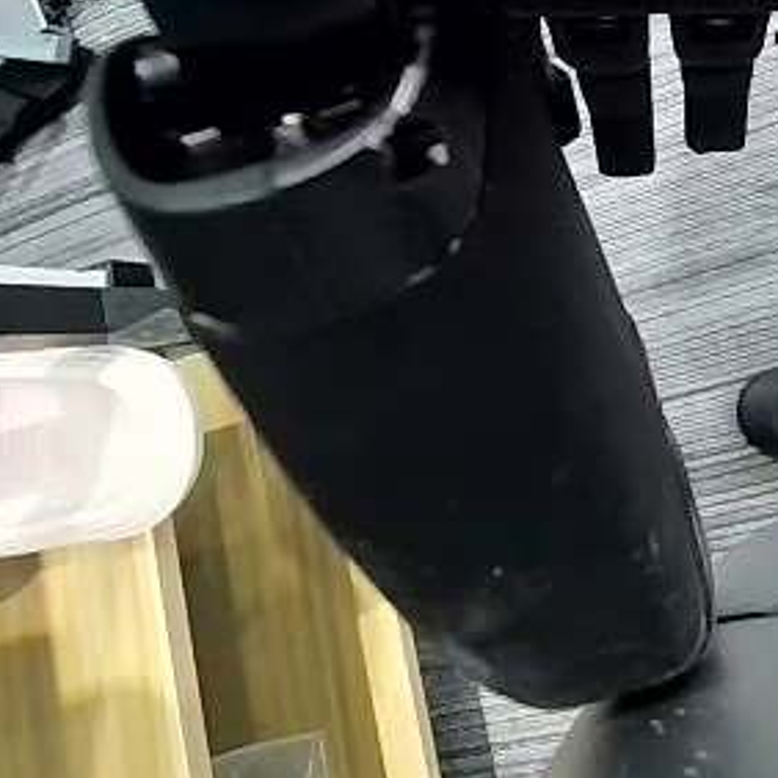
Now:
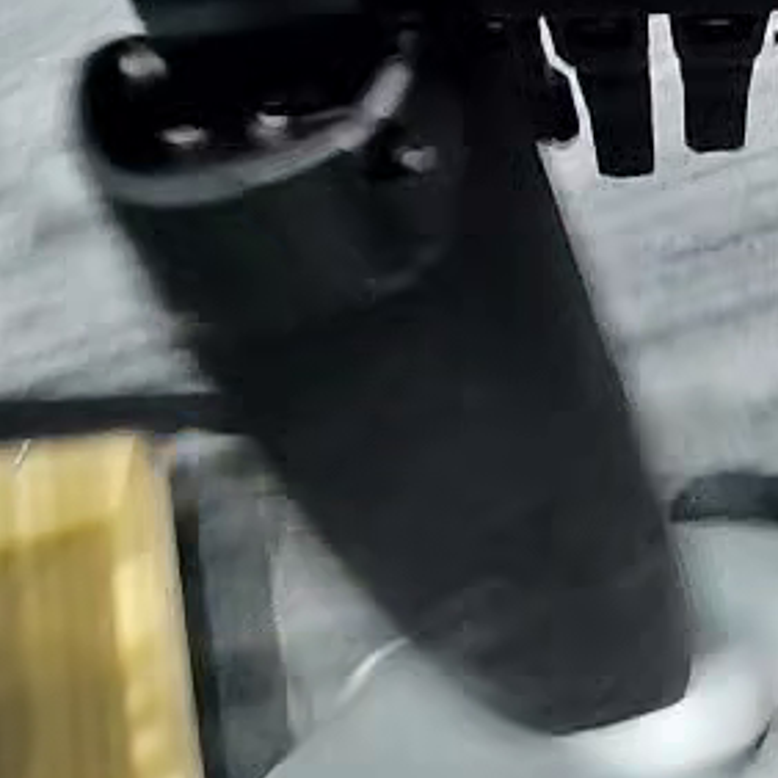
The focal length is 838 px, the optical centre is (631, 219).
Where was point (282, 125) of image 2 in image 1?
on the gripper
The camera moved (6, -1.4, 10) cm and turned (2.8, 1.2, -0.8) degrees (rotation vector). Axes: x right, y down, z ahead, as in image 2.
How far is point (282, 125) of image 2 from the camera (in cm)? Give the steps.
Same point in image 1: it moves with the camera, so can't triangulate
Depth ≈ 5.8 cm
